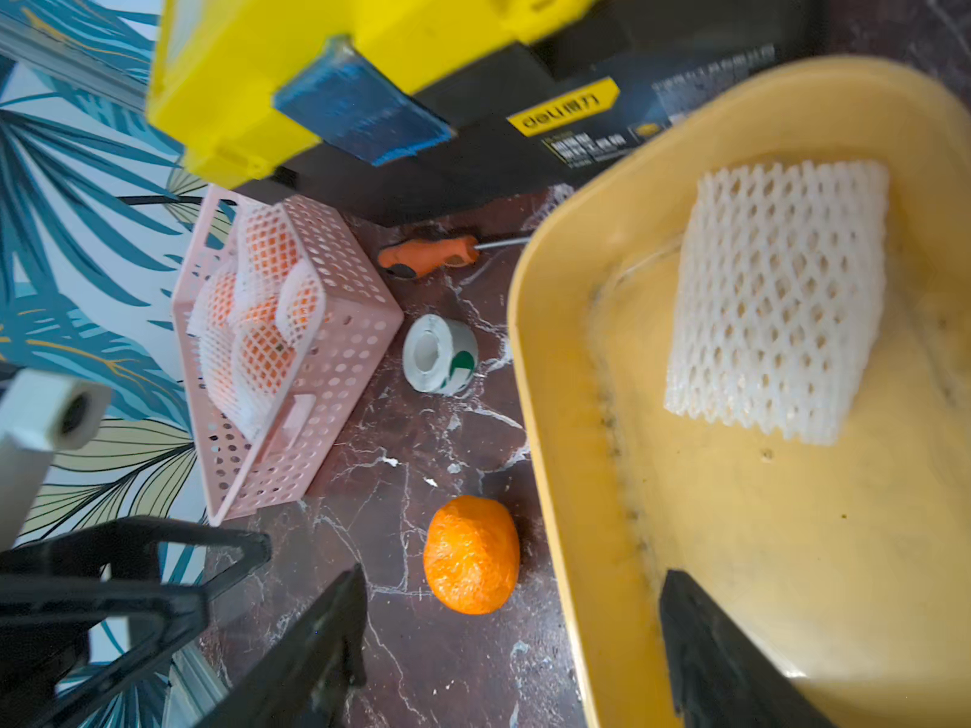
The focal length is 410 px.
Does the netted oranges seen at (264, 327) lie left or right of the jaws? left
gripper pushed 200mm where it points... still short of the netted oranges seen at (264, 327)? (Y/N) Y
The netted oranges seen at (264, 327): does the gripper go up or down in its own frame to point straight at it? down
